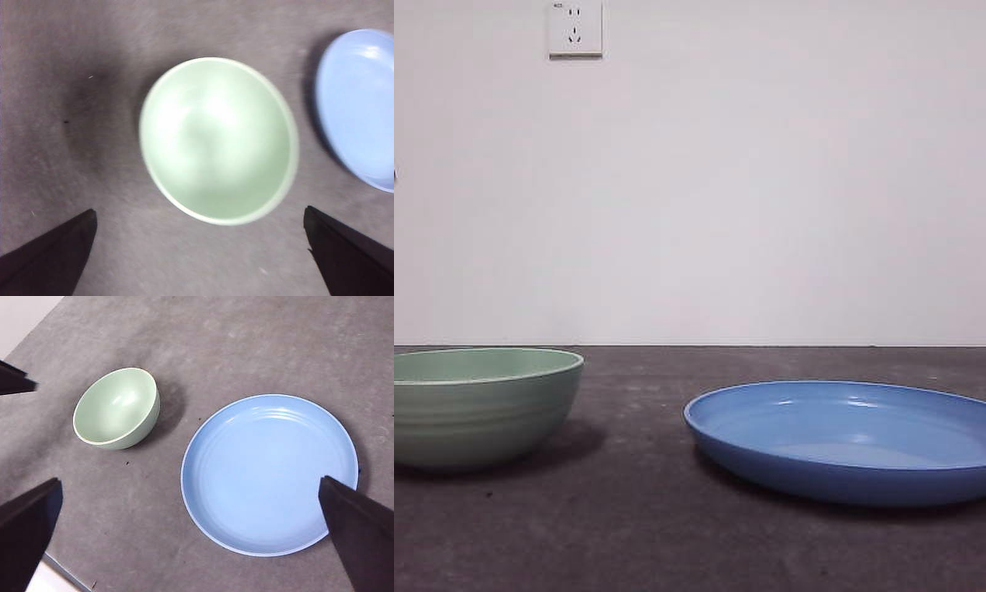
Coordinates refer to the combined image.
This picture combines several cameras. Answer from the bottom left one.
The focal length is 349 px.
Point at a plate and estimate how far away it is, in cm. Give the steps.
Pixel: (269, 472)
Opposite edges: (221, 545), (313, 402)
Span in the image = sqrt((313 - 221)^2 + (545 - 402)^2) = 170 px
Actual span ≈ 19.7 cm
Distance = focal length * actual span / span in the image = 349 * 19.7 / 170 = 40.4 cm
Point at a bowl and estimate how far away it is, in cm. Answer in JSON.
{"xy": [116, 409], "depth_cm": 57.8}
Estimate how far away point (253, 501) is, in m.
0.402
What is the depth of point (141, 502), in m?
0.459
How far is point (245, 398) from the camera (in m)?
0.464
